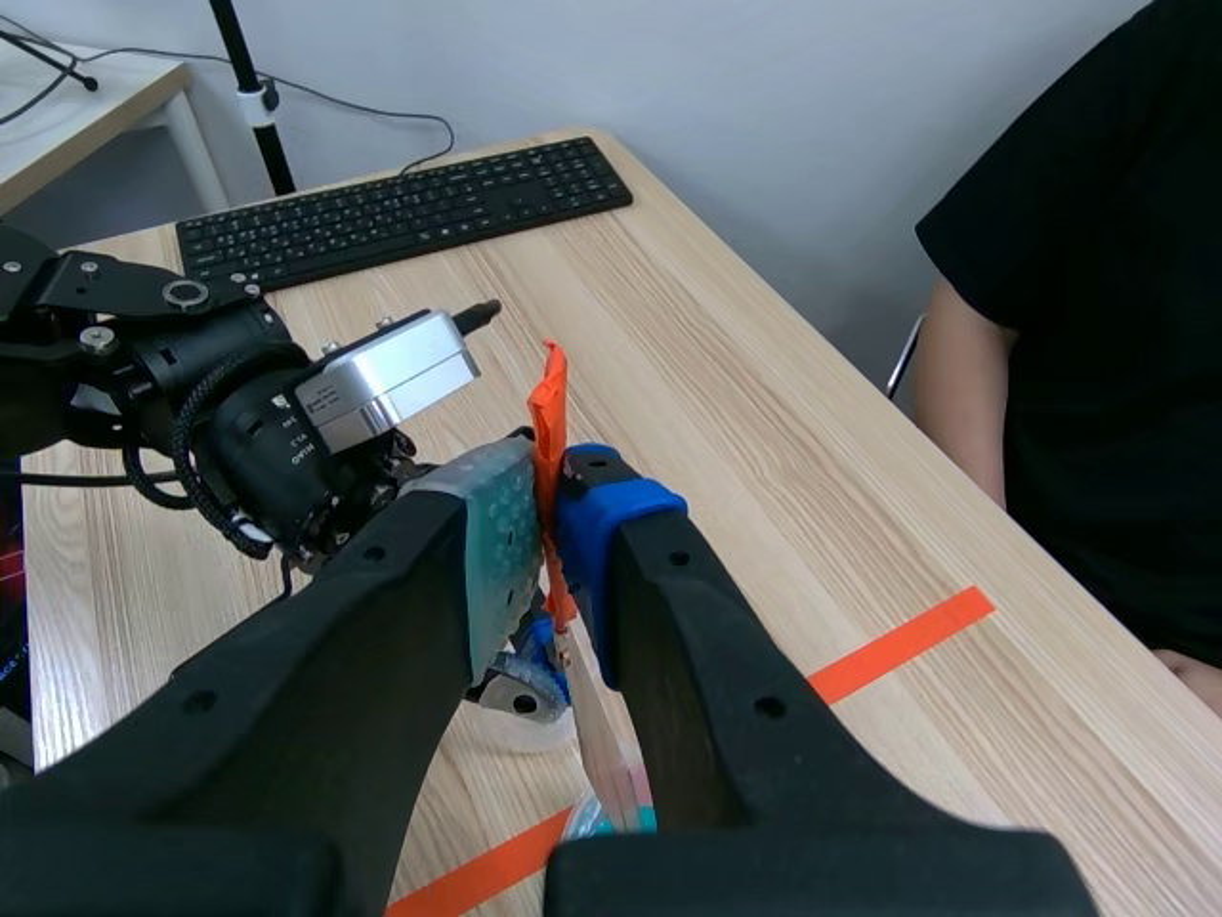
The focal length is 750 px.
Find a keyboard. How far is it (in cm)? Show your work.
Position in the image: (413, 199)
Edge pixels: (184, 265), (613, 170)
Span in the image = √((613 - 184)² + (265 - 170)²) = 439 px
Physical span ≈ 42.1 cm
Depth = focal length × physical span / span in the image = 750 × 42.1 / 439 = 71.9 cm
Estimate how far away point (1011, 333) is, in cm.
67.7
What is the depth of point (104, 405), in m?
0.291
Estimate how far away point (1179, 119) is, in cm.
50.4
